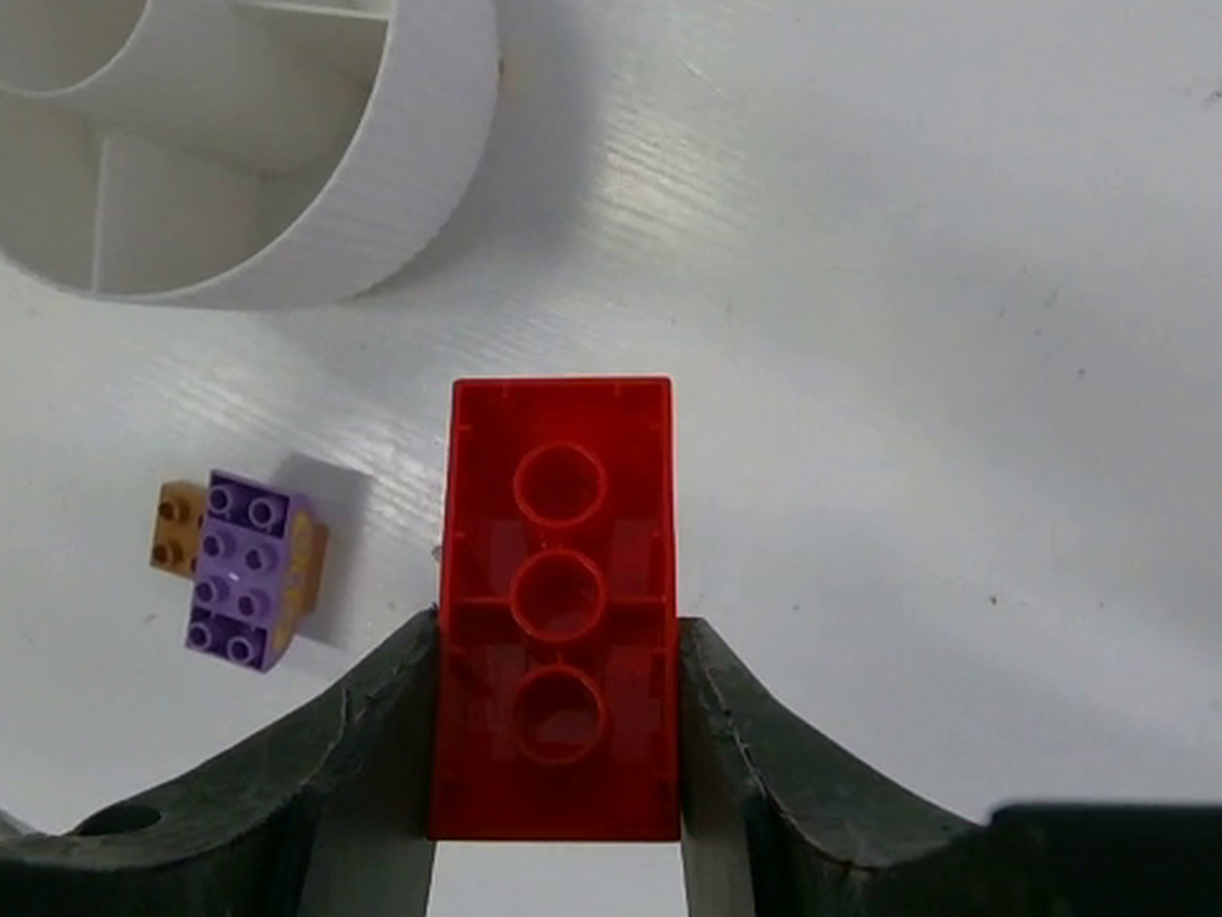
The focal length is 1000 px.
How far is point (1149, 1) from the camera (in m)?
0.267
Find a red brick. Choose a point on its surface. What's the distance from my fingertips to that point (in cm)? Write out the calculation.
Where the fingertips would meet: at (561, 634), depth ≈ 14.9 cm
Red brick: at (557, 542), depth ≈ 13.6 cm
Ahead = object depth − fingertip depth = 13.6 − 14.9 = -1.3 cm
Right of the fingertips ≈ 0.0 cm
Down from the fingertips ≈ -1.4 cm
Distance = √(ahead² + right² + down²) = √((-1.3)² + 0.0² + (-1.4)²) = 1.9 cm
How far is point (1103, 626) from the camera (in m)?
0.292
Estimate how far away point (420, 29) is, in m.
0.234
